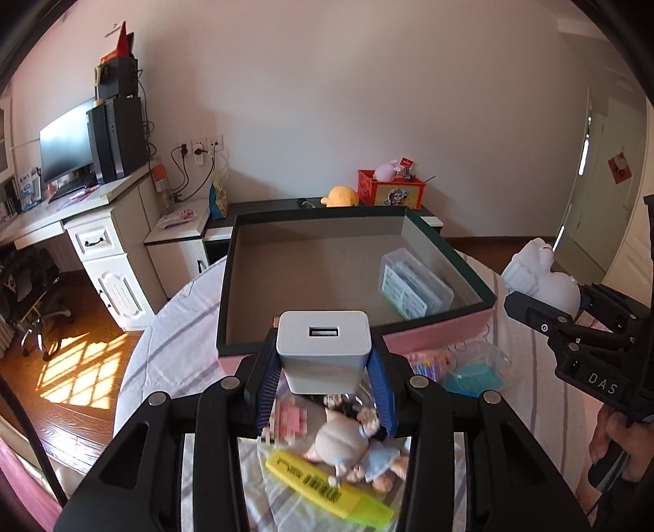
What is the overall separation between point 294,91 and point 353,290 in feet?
3.829

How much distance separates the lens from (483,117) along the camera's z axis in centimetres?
121.9

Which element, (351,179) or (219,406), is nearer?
(219,406)

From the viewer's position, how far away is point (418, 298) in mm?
233

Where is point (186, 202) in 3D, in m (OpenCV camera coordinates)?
(-0.722, -0.357, 1.176)

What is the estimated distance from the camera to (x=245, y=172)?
1.223m

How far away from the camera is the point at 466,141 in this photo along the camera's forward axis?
1.316 m

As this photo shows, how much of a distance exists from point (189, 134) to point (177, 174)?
8.76 inches

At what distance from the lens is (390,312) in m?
0.277

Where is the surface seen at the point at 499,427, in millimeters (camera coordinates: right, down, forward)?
(50, 44, 47)

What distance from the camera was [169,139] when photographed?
1.004 metres

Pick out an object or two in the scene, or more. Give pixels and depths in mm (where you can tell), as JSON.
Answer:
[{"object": "clear plastic case", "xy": [415, 286]}, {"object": "small doll", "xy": [348, 441], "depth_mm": 142}, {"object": "figurine", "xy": [543, 278]}, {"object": "yellow highlighter", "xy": [327, 487]}, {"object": "white USB charger", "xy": [322, 348], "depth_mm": 100}, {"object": "striped sheet", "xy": [171, 327], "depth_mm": 244}]

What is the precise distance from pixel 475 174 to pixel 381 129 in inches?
32.41

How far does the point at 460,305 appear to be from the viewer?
0.277m

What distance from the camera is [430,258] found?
353mm

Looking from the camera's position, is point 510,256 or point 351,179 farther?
point 510,256

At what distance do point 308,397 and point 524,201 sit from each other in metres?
2.530
